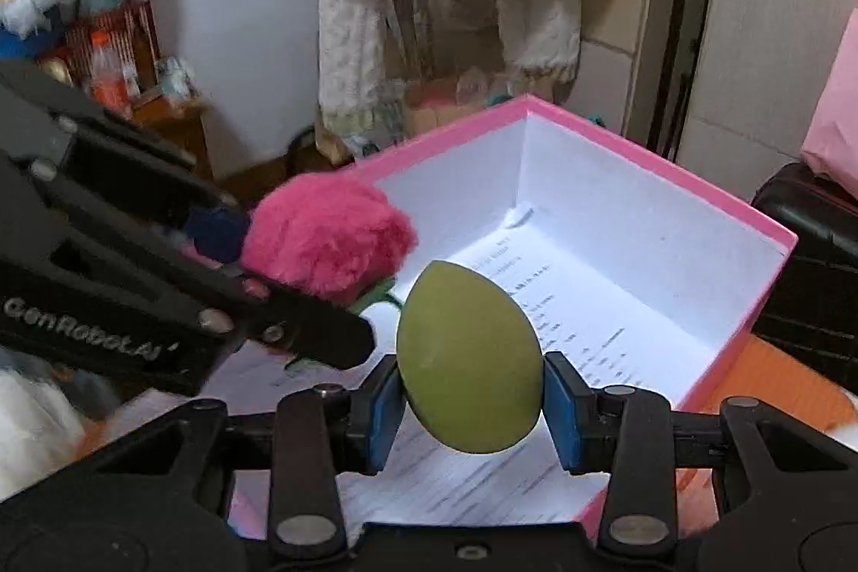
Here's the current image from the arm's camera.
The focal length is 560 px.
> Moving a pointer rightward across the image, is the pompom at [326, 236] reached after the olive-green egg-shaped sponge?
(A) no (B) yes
(A)
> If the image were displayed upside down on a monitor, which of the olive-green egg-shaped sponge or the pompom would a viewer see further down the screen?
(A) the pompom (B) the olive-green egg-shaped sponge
(A)
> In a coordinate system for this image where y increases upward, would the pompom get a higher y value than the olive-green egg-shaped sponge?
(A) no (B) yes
(B)
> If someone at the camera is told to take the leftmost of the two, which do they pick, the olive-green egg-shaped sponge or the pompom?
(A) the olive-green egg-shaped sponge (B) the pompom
(B)
